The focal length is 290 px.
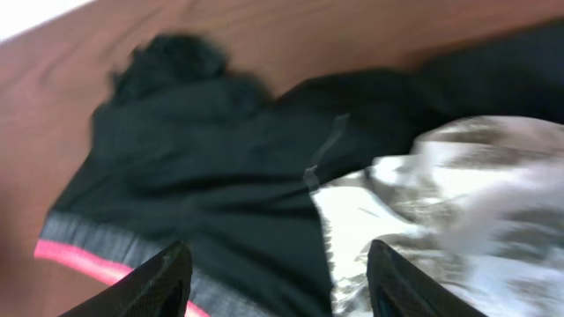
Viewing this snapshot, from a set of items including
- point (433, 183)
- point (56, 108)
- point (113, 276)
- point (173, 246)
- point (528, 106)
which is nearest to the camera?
point (173, 246)

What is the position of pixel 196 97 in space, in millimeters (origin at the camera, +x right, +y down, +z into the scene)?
(-102, -74, 351)

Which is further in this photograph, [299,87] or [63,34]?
[63,34]

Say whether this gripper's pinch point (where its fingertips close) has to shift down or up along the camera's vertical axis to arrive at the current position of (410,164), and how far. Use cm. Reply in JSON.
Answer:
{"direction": "up", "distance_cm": 2.8}

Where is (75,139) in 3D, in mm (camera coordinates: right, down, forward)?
(-274, -24, 380)

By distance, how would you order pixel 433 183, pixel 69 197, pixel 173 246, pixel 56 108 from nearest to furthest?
pixel 173 246
pixel 433 183
pixel 69 197
pixel 56 108

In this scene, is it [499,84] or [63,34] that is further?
[63,34]

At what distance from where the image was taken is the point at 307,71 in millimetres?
327

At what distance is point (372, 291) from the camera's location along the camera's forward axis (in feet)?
0.29

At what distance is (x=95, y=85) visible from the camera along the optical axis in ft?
1.28

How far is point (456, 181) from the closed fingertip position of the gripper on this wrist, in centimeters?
16.7

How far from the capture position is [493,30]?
0.29 m

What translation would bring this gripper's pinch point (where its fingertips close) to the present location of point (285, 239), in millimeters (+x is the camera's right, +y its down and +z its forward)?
(6, 51, 203)

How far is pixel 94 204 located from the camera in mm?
354

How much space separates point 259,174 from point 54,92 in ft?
1.09

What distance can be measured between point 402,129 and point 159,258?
27.4 cm

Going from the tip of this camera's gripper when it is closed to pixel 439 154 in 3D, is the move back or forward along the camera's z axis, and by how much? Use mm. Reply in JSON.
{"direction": "forward", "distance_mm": 120}

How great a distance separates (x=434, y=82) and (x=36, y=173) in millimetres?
507

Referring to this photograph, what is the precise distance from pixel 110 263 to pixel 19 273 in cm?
13.4

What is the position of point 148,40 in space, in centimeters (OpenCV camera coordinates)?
(-17.7, -15.7, 38.4)

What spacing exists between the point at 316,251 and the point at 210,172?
0.15m

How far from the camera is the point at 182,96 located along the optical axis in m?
0.35

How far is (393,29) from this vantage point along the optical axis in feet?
1.03

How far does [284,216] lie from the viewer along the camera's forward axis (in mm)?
302

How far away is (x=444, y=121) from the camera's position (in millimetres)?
284

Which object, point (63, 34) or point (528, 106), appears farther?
point (63, 34)

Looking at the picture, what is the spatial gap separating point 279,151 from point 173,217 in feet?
0.47
